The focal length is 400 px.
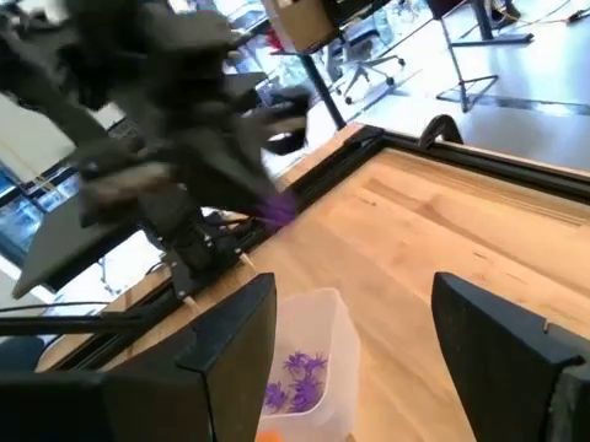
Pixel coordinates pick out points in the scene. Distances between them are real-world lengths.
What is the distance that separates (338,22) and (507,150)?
3.616 ft

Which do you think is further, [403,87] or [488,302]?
[403,87]

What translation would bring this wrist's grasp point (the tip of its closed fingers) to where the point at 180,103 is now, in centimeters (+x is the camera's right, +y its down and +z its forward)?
(-9.5, -9.7, 16.6)

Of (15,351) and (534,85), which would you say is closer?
(15,351)

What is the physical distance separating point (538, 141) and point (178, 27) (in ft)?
6.533

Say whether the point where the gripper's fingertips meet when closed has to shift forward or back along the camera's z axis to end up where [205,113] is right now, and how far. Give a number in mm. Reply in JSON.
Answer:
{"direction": "forward", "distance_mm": 164}

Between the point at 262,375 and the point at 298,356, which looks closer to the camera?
the point at 262,375

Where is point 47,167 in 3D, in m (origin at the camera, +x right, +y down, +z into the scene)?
(-1.604, -0.348, 2.691)

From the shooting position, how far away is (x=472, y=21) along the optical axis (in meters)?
3.329

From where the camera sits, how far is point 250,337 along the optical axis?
0.079 meters

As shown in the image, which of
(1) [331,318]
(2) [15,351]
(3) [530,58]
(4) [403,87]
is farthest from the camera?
(4) [403,87]

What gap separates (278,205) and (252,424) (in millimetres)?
190

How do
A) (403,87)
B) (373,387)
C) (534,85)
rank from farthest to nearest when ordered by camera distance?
(403,87) > (534,85) > (373,387)

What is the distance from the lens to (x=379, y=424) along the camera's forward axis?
0.329m

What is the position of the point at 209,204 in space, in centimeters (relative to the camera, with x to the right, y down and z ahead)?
(-5.9, -1.2, 28.5)

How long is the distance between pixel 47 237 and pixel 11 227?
246.5 cm

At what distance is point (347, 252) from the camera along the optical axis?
0.527 meters

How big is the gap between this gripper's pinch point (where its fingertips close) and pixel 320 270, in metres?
0.422

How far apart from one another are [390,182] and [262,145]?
36.1 cm

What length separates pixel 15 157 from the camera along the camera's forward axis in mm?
2619

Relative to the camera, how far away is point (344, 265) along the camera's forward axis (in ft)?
1.666

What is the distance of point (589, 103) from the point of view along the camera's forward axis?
181.4cm

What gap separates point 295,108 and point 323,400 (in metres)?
0.223

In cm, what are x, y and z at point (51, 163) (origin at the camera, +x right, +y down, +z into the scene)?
(-157.9, -37.1, 268.7)

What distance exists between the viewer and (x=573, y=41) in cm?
232.7

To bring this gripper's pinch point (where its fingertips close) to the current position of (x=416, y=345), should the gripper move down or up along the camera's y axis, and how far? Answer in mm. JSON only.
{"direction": "down", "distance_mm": 99}

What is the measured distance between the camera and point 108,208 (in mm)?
244
